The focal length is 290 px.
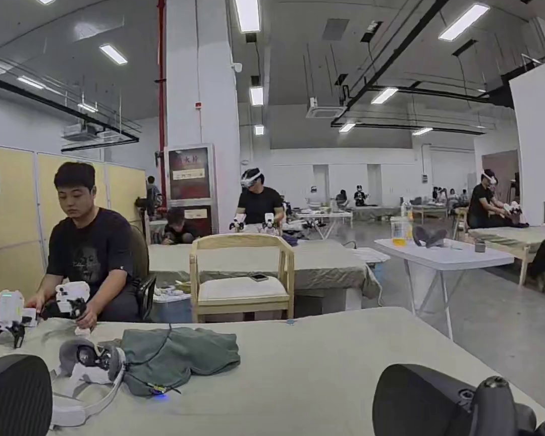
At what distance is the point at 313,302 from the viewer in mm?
2193

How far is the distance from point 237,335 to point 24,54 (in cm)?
757.3

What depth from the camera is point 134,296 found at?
46.44 inches

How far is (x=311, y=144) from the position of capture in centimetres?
906.4

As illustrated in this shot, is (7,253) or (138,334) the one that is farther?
(7,253)

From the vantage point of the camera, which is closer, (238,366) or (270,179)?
(238,366)

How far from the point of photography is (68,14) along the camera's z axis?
407.4 centimetres

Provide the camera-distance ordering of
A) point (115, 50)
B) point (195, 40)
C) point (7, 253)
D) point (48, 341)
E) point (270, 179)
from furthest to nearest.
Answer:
point (270, 179) > point (115, 50) > point (195, 40) > point (7, 253) > point (48, 341)

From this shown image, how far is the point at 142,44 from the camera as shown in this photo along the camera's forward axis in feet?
18.814

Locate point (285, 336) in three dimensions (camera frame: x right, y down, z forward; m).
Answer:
(0.055, 0.389, 0.899)

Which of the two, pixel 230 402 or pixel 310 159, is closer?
pixel 230 402

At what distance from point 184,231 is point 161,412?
2811mm

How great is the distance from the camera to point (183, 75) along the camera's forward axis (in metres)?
3.899

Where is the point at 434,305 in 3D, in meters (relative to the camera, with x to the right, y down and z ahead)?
(1.545, 0.777, 2.383)

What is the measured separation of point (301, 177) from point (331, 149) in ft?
4.504

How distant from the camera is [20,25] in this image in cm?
362.2

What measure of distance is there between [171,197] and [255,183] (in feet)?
4.342

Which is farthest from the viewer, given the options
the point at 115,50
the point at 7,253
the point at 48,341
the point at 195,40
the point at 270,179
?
the point at 270,179

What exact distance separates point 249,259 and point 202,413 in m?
1.661

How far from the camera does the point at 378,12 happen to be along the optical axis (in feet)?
18.253

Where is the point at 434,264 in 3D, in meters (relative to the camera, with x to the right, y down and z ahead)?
(0.578, 0.156, 0.921)

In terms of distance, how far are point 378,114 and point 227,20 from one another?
6.690m

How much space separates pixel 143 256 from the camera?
4.581 feet
